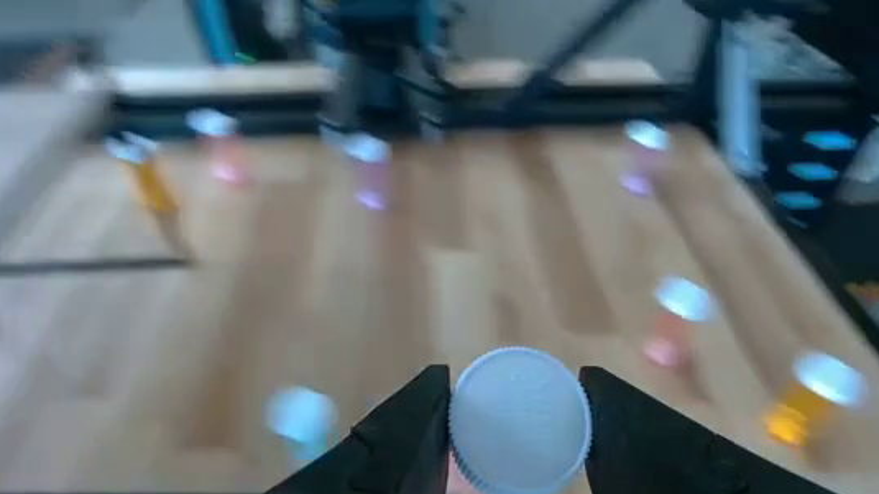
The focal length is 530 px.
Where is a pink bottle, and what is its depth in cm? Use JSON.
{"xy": [648, 138], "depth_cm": 48.1}
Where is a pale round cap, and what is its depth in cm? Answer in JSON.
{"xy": [823, 371], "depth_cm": 30.0}
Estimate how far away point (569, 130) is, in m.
0.604
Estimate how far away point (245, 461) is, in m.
0.320
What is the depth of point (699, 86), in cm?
59.4
